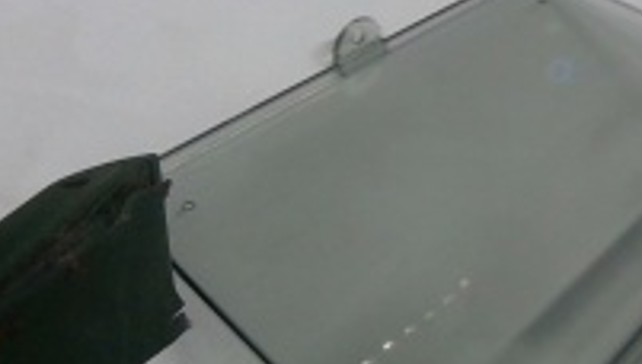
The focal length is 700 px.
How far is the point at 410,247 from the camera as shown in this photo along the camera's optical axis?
7.71 inches

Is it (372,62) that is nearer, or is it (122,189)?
(122,189)

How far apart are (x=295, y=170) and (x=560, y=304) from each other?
8.5 cm

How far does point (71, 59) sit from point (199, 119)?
0.136 feet

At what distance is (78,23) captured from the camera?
22.2 centimetres

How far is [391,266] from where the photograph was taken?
0.192 m

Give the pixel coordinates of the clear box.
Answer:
(477, 244)

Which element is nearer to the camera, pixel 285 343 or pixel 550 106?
pixel 285 343

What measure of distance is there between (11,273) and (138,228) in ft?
0.060

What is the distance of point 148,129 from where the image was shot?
0.205 m

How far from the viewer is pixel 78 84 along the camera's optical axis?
0.690ft

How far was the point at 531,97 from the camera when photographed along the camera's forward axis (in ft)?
0.763

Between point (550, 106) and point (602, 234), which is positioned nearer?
point (602, 234)

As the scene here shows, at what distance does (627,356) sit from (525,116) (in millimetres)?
106

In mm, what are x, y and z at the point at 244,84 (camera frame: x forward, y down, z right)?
(218, -30, -23)

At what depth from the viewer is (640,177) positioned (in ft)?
0.723

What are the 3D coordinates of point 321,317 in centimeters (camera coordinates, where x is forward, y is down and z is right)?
(18.2, 3.5, 0.1)

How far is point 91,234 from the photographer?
0.075m
